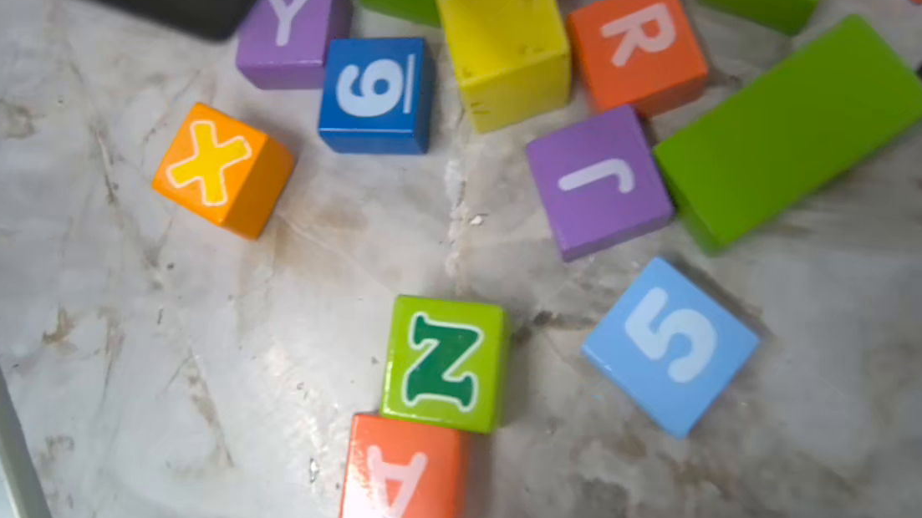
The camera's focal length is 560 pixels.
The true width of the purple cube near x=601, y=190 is 3 centimetres.
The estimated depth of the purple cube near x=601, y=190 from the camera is 14 centimetres.
